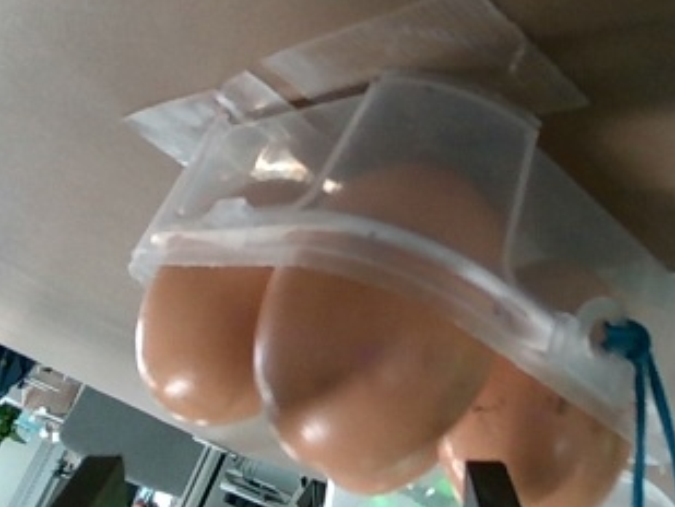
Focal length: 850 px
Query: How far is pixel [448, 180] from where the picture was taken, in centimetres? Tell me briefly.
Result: The depth of pixel [448, 180] is 13.7cm.
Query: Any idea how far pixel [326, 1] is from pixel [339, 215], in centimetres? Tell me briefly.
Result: A string stretched from pixel [326, 1] to pixel [339, 215] would measure 3.5cm.
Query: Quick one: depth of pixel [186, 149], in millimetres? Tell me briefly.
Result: The estimated depth of pixel [186, 149] from the camera is 221mm.
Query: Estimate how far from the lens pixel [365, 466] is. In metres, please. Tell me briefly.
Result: Pixel [365, 466] has a depth from the camera of 0.147m.
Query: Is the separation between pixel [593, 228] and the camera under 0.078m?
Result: No
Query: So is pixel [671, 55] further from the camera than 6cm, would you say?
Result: Yes
